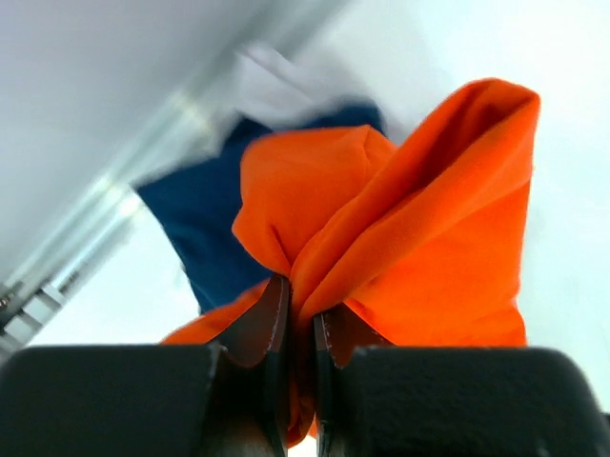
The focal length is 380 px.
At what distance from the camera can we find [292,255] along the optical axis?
0.455 ft

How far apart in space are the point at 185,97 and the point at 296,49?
4.36 inches

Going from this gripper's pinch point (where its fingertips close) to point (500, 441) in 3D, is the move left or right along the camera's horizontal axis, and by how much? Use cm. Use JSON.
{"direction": "right", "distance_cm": 1.7}

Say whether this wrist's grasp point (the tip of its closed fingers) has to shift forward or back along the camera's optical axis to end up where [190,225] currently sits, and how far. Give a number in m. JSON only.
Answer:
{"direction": "forward", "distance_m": 0.125}

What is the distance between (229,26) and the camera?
0.31 m

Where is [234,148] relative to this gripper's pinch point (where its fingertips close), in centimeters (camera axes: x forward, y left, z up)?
(12.2, 4.2, 8.2)

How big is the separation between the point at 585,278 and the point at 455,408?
429mm

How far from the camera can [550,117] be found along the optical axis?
1.082 feet

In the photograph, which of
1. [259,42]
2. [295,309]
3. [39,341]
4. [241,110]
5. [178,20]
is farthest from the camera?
[39,341]

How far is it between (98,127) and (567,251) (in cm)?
43.6

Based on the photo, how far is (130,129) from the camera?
0.33 metres

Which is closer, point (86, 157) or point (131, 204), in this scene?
point (86, 157)

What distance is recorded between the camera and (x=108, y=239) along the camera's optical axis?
36.6 cm

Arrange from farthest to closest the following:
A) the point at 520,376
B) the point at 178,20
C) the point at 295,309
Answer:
the point at 178,20 → the point at 295,309 → the point at 520,376

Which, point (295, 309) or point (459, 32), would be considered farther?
point (459, 32)

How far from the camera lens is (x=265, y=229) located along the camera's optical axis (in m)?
0.14

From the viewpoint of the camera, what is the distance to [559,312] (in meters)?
0.36

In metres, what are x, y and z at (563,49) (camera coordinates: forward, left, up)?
(0.320, -0.241, 0.167)

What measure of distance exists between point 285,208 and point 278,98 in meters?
0.18

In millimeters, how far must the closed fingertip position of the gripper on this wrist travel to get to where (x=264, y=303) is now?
45

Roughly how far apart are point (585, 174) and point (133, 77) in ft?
1.32

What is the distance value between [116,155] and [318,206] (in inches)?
10.90

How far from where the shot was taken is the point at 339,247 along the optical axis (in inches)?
4.52

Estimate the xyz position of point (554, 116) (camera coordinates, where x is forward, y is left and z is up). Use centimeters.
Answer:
(33.0, -23.8, 11.1)

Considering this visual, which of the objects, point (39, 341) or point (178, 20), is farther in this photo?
point (39, 341)

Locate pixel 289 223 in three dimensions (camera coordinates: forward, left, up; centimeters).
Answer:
(14.4, 0.2, 0.5)

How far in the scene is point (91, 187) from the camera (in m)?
0.36
